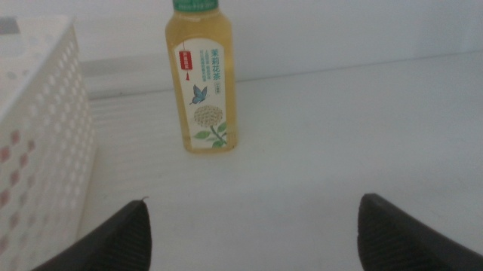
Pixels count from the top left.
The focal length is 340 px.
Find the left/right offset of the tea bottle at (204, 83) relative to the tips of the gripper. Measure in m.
left by 0.037
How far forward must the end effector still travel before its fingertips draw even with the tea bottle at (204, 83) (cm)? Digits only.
20.8
